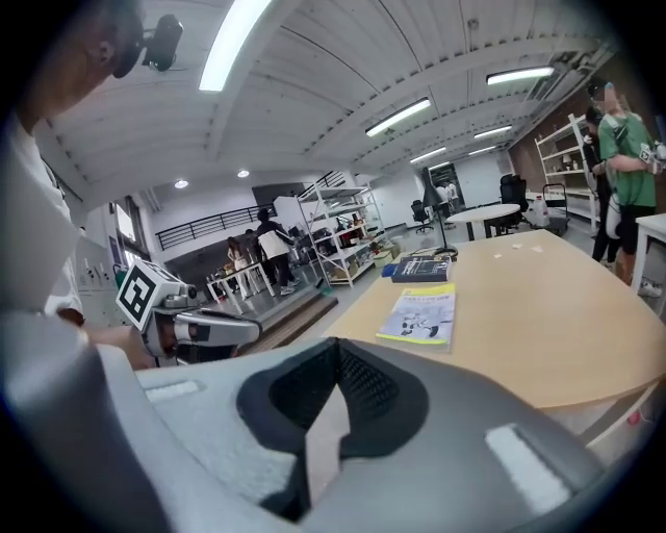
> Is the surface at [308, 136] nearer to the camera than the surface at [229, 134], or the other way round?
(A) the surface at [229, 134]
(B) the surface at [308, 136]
(A) the surface at [229, 134]
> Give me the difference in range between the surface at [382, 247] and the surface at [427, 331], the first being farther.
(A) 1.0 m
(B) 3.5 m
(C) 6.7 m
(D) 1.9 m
(B) 3.5 m
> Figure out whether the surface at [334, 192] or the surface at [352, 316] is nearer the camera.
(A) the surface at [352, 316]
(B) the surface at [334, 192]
(A) the surface at [352, 316]
